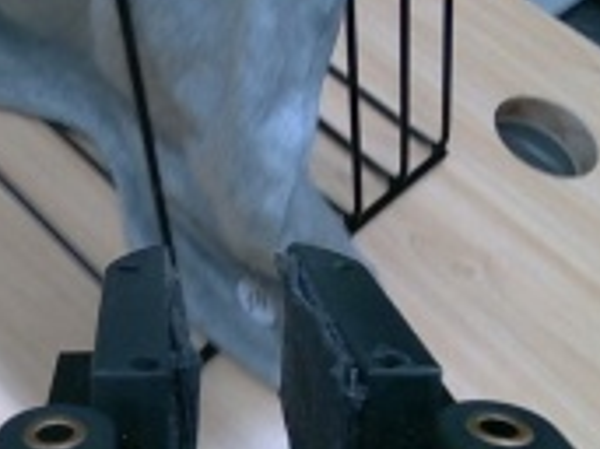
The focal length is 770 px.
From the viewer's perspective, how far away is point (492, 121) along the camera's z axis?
1.211 ft

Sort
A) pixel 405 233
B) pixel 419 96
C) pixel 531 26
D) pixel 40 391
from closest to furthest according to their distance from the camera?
pixel 40 391, pixel 405 233, pixel 419 96, pixel 531 26

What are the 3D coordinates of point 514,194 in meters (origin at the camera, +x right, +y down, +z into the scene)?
(0.088, -0.012, 0.343)

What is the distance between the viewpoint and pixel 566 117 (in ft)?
1.275

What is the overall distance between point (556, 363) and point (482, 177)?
8.7 centimetres

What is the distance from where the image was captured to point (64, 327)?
24.1cm

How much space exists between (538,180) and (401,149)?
2.57 inches

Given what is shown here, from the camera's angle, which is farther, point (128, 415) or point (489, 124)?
point (489, 124)

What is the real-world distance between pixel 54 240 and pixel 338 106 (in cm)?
14.5

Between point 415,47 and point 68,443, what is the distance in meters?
0.348

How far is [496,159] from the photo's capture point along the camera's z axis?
0.354 m

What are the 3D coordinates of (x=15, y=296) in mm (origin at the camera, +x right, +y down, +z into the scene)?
(-95, 24, 243)

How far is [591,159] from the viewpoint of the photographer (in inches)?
14.80

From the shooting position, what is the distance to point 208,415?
24.0cm

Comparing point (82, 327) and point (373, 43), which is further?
point (373, 43)

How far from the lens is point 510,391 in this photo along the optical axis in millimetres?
281

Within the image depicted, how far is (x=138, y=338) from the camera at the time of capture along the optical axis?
77 mm
